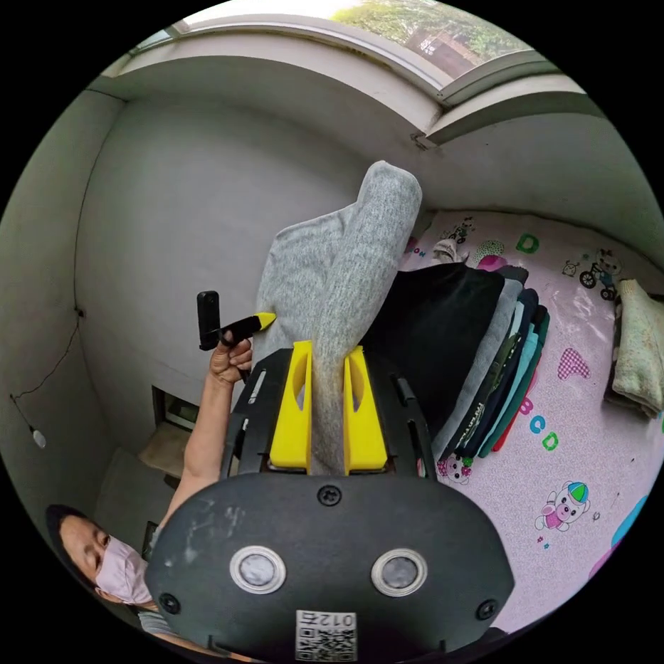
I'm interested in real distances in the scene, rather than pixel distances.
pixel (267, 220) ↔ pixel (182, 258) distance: 64.2 centimetres
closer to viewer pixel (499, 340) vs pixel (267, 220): pixel (499, 340)
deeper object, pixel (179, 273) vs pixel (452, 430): pixel (179, 273)
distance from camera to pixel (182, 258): 106.6 centimetres
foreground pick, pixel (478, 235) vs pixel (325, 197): pixel (478, 235)
